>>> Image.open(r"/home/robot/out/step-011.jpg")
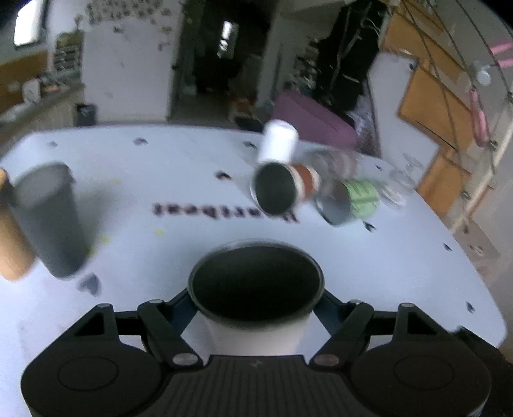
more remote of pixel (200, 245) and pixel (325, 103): Pixel (325, 103)
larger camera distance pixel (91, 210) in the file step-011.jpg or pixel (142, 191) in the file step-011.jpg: Pixel (142, 191) in the file step-011.jpg
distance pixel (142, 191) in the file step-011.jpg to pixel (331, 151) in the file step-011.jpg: 0.346 m
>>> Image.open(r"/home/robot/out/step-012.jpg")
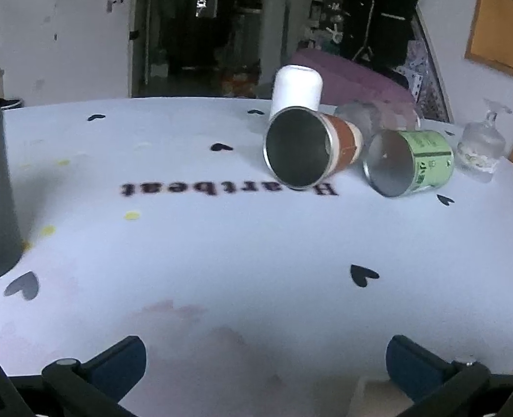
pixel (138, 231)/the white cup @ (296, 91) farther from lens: The white cup @ (296, 91)
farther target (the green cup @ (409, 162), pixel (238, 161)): Pixel (238, 161)
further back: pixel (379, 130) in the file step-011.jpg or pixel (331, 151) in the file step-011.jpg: Pixel (379, 130) in the file step-011.jpg
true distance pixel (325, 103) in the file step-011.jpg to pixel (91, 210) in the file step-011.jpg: 1.151 m
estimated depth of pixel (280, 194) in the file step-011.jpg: 0.338 m
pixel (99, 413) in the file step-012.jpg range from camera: 0.065 m
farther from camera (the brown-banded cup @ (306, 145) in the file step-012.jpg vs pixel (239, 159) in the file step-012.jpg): Pixel (239, 159) in the file step-012.jpg
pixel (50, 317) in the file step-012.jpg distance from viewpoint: 0.194 m
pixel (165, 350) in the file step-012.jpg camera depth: 0.188 m
